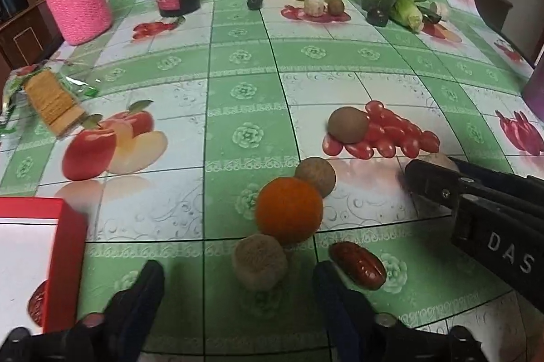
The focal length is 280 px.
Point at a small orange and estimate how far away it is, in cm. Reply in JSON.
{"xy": [288, 210], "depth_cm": 12.1}
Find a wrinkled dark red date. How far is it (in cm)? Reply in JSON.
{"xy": [361, 266], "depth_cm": 11.8}
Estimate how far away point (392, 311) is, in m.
0.116
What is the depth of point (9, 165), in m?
0.194
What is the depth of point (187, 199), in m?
0.159
